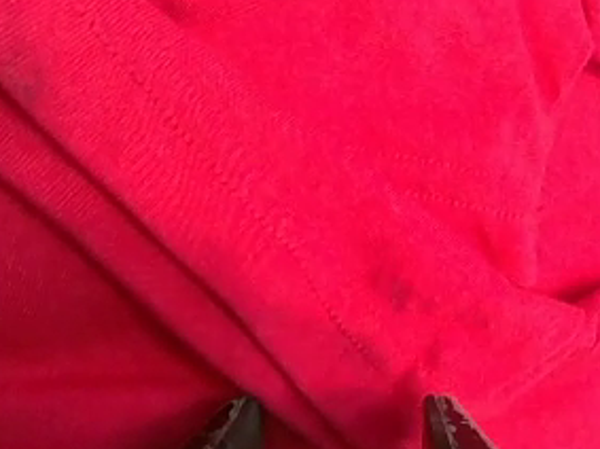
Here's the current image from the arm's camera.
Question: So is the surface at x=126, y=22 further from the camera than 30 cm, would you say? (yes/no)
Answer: no

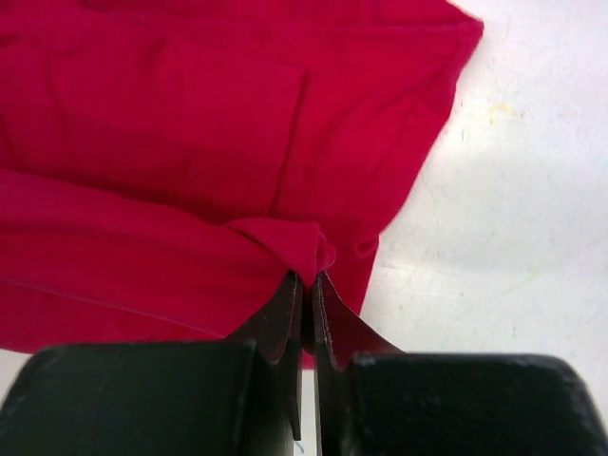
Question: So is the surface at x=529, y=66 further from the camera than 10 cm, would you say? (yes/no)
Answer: yes

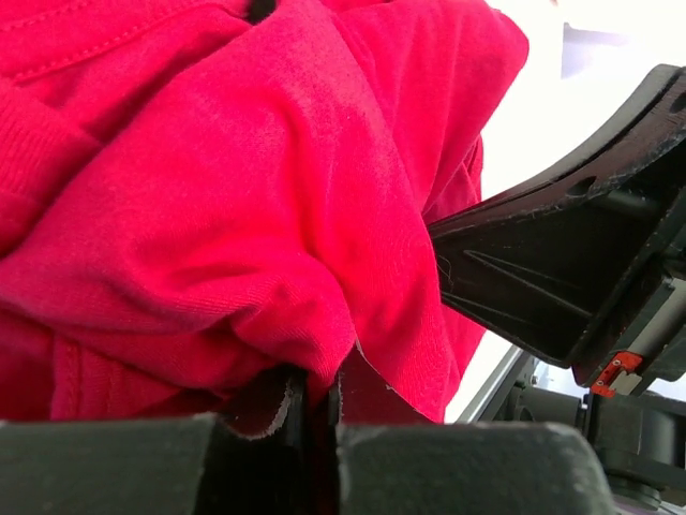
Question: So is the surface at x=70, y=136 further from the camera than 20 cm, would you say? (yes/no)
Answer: no

